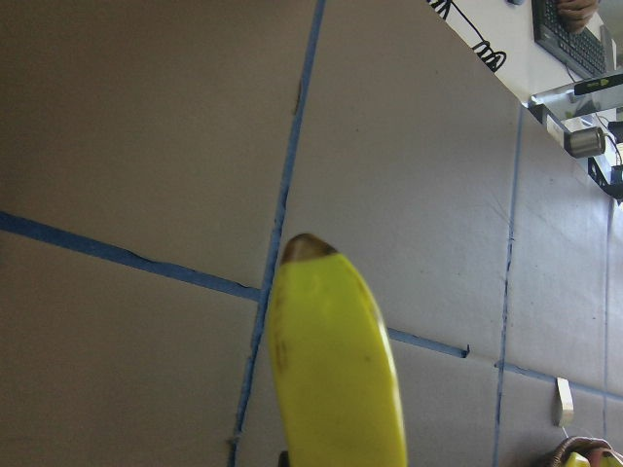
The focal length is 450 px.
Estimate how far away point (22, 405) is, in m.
0.256
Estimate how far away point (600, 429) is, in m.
0.820
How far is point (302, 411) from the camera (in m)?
0.116
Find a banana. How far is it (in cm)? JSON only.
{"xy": [334, 372], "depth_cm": 11.4}
